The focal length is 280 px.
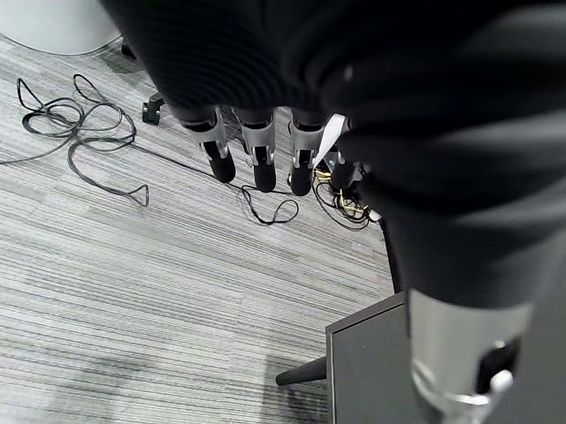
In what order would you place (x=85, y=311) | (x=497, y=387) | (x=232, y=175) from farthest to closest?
(x=85, y=311) > (x=232, y=175) > (x=497, y=387)

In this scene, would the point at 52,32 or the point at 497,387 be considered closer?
the point at 497,387

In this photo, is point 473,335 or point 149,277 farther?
point 149,277

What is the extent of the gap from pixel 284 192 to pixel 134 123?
0.451 metres

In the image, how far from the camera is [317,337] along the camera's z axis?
66.2cm

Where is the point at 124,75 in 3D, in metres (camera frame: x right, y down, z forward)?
(-0.484, -0.450, 0.803)

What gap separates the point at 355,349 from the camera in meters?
0.371

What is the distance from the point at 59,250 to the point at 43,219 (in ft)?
0.234

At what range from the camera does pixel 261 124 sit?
4.42 inches

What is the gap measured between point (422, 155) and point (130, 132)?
0.828 metres

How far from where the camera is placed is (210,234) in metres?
0.666

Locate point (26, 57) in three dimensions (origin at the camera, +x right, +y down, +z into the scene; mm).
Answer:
(-656, -427, 667)

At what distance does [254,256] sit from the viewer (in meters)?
0.696

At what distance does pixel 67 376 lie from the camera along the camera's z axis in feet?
1.347

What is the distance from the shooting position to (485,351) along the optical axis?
7.4 centimetres

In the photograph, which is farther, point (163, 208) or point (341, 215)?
point (341, 215)

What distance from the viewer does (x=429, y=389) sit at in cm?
8.6

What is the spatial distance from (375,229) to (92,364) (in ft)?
2.884

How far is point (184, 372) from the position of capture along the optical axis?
19.17 inches

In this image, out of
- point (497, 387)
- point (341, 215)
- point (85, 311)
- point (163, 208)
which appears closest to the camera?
point (497, 387)

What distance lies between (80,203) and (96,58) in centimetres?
51.0

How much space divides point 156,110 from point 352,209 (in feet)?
2.272

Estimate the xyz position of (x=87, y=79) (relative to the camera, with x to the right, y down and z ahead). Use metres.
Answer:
(-0.537, -0.396, 0.725)
